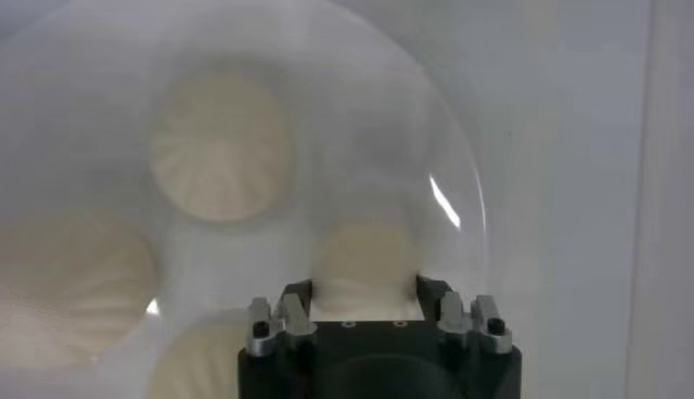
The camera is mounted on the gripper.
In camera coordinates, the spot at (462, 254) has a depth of 24.5cm.
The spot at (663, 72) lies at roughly 31.2cm from the camera.
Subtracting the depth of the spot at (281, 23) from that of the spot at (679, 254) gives 11.6cm.
